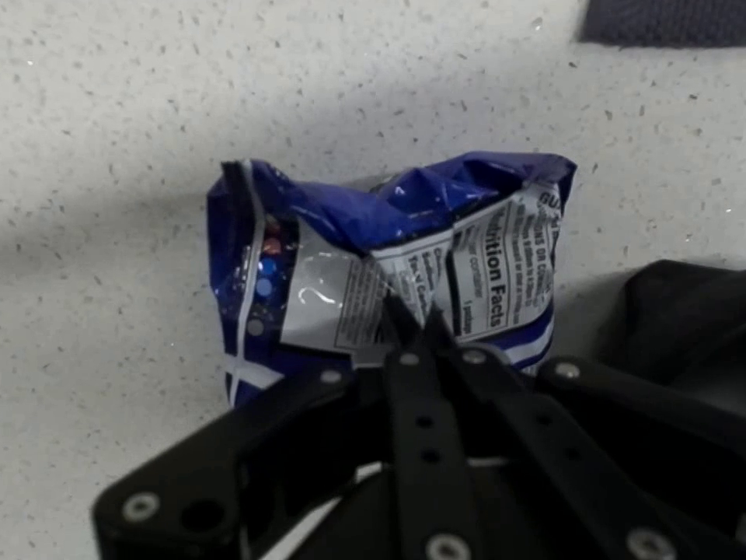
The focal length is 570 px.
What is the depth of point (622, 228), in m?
0.21
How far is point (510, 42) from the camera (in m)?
0.18
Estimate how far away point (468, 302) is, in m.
0.16
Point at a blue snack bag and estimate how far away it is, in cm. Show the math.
Location: (322, 288)
Endpoints: (210, 285), (554, 272)
Apparent size = sqrt((554 - 210)**2 + (285 - 272)**2) = 344 px
Real size ~ 10.1 cm
Distance from the camera = focal length * real size / apparent size = 570 * 10.1 / 344 = 16.7 cm
